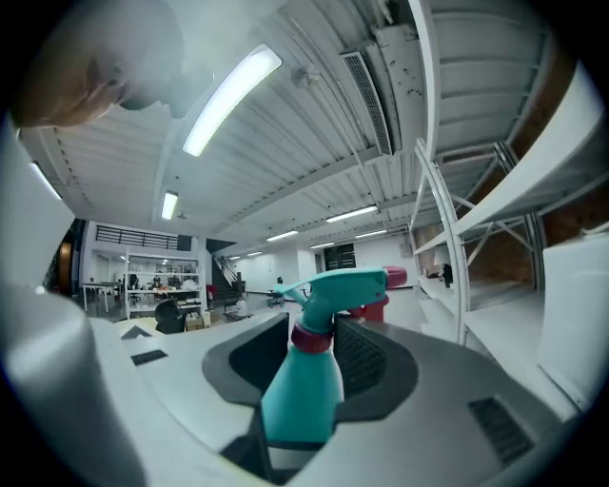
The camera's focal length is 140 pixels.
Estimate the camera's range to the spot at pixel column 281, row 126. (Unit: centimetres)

134.2 centimetres or so.

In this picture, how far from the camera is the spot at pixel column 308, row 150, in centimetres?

About 177.3 centimetres.

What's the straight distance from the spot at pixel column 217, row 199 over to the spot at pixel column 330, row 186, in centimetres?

Approximately 230.8 centimetres.

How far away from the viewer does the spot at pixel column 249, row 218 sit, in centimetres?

338.2 centimetres, roughly.

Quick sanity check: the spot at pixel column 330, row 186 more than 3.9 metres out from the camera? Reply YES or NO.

NO

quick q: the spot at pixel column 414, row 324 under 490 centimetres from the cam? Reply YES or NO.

YES

